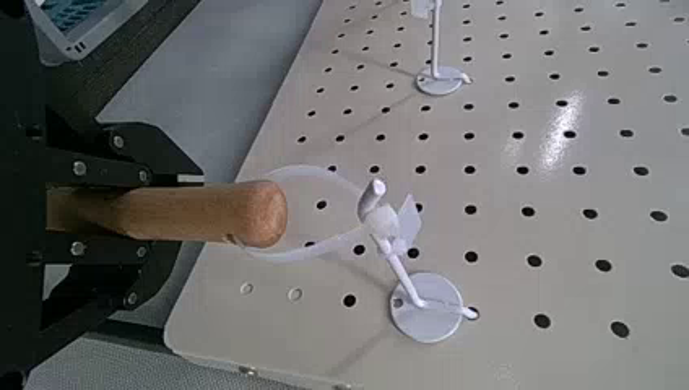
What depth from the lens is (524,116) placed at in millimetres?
226

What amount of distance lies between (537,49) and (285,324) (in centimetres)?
26.4

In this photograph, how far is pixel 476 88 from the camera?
253 millimetres

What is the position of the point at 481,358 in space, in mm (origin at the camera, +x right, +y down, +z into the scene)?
(58, 68, 148)

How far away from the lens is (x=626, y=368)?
136 millimetres

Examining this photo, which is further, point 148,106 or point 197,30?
point 197,30

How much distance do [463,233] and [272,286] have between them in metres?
0.11

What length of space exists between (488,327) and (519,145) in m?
0.12

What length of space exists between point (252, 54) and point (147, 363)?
339mm

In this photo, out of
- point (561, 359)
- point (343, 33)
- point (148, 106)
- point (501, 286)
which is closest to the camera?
point (561, 359)

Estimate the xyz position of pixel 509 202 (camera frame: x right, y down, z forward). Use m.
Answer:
(0.089, 0.003, 0.191)

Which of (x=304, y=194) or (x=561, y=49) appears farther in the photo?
(x=561, y=49)

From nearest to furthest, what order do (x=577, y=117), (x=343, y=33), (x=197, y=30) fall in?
(x=577, y=117), (x=343, y=33), (x=197, y=30)

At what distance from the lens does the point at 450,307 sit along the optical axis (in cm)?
16.0

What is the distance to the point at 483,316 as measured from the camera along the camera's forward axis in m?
0.16

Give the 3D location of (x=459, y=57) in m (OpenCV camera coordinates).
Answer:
(0.090, -0.112, 0.279)

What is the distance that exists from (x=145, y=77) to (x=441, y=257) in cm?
44.1

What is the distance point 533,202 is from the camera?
18.8 centimetres

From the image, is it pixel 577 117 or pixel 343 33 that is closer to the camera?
pixel 577 117

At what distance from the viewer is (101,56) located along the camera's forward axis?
1.405 ft

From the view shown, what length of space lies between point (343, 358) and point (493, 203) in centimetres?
11.2

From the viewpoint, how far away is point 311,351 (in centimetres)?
16.4

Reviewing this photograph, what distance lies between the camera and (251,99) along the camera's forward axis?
0.36m
